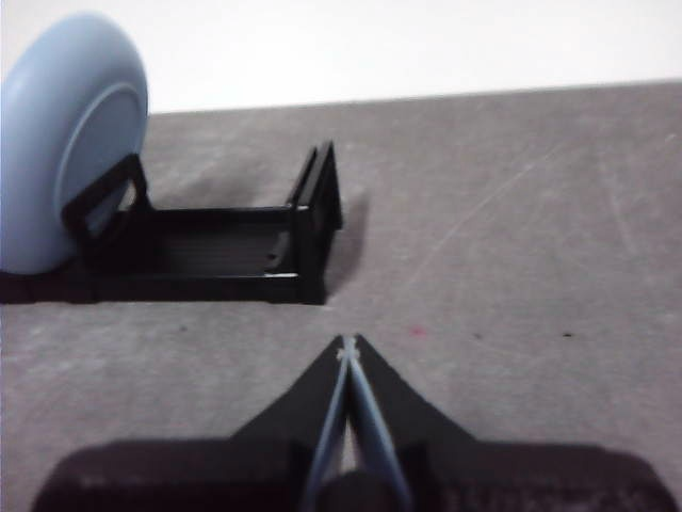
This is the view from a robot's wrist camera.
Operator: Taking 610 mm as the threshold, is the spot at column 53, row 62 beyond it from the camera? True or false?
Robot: false
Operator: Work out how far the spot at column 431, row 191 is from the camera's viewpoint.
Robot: 471 mm
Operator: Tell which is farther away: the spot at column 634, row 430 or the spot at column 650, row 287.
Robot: the spot at column 650, row 287
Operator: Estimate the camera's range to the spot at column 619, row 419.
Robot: 242 mm
